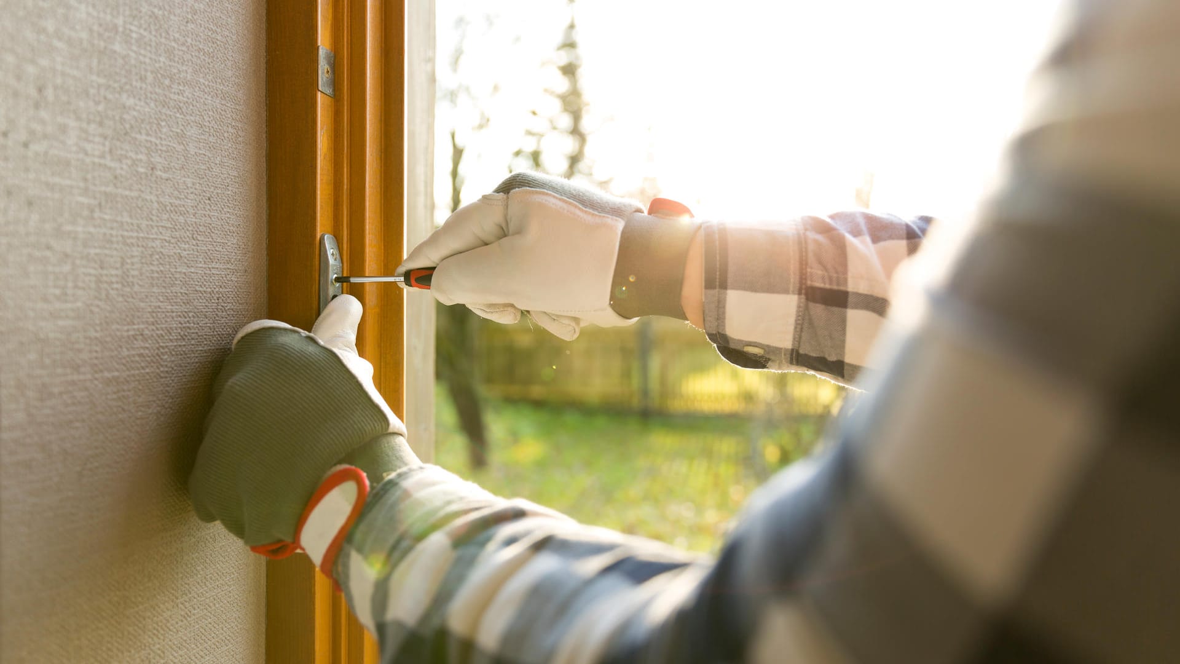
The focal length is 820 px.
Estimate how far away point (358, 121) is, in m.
0.59
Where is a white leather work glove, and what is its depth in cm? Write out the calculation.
Location: (552, 256)
Opposite edges: (413, 251), (682, 262)
Span in the image = √((682 − 413)² + (262 − 251)²) = 269 px
True span ≈ 20.3 cm
Distance from the camera = focal length × true span / span in the image = 820 × 20.3 / 269 = 61.9 cm
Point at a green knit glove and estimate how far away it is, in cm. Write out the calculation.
Location: (291, 425)
Opposite edges: (224, 525), (361, 310)
Span in the image = √((361 − 224)² + (525 − 310)²) = 255 px
True span ≈ 14.7 cm
Distance from the camera = focal length × true span / span in the image = 820 × 14.7 / 255 = 47.3 cm
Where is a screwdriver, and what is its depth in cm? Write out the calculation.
Location: (402, 281)
Opposite edges: (333, 280), (429, 278)
Span in the image = √((429 − 333)² + (280 − 278)²) = 96 px
True span ≈ 7.1 cm
Distance from the camera = focal length × true span / span in the image = 820 × 7.1 / 96 = 60.6 cm
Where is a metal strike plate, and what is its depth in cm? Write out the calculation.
Location: (329, 270)
Opposite edges: (322, 312), (330, 234)
Span in the image = √((330 − 322)² + (312 − 234)²) = 78 px
True span ≈ 5.5 cm
Distance from the camera = focal length × true span / span in the image = 820 × 5.5 / 78 = 57.8 cm
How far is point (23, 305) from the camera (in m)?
0.41
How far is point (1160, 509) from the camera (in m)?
0.24
